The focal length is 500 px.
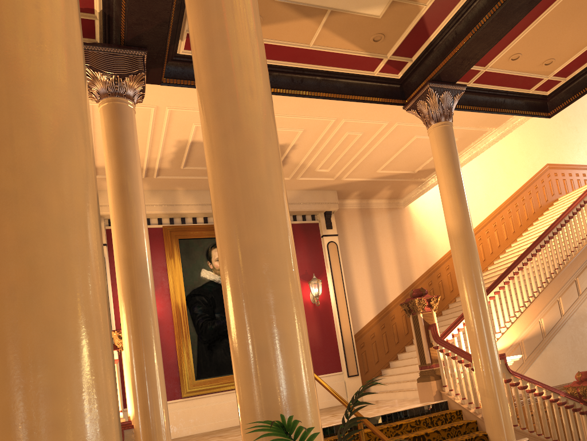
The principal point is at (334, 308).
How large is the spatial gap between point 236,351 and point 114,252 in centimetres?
350

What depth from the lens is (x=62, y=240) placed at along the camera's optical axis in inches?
42.5

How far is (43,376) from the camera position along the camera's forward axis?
3.27 feet

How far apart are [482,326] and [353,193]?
6.18 m

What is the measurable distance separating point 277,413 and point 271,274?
22.8 inches

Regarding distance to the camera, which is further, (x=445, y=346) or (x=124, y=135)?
(x=445, y=346)

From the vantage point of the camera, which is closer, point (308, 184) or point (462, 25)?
point (462, 25)

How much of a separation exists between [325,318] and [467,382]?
4.61 metres

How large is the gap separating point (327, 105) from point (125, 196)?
3942 mm

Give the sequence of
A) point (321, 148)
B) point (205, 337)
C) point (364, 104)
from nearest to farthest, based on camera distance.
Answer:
point (364, 104) → point (321, 148) → point (205, 337)

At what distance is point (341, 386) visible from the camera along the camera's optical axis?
35.9 feet

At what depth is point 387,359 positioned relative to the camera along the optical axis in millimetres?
11823

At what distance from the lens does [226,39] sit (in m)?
2.25

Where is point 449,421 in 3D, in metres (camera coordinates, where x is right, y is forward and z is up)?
(1.67, 7.06, -1.58)

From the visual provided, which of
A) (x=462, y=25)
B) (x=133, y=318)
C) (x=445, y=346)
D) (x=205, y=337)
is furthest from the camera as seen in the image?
(x=205, y=337)

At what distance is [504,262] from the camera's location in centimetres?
1304

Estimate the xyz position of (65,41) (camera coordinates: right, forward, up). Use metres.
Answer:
(-0.65, 1.20, 0.64)

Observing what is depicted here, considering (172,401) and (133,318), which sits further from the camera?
(172,401)

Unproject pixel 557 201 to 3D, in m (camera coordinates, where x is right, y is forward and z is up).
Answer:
(6.70, 14.97, 3.24)

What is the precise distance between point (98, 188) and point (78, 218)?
920 cm

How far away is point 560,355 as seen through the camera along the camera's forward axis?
8.96 metres

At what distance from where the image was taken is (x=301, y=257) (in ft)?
36.7

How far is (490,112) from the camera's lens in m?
8.06
